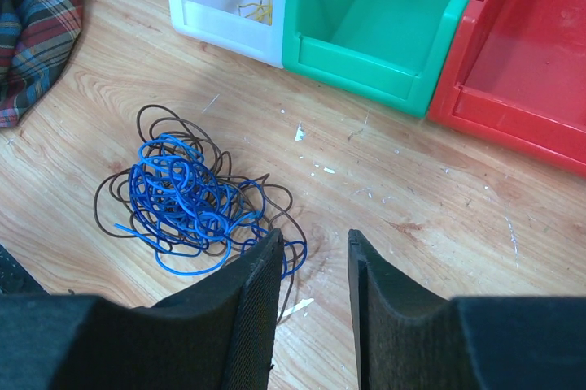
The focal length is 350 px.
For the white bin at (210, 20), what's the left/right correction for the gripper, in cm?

left by 9.6 centimeters

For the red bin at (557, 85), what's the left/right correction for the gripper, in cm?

right by 17.5 centimeters

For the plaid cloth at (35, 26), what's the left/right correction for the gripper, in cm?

left by 29.0 centimeters

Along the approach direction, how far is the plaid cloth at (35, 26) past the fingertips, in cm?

26.9 centimeters

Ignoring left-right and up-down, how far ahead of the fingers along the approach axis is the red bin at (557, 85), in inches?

5.8 inches

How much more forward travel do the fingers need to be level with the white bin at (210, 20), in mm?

219 millimeters

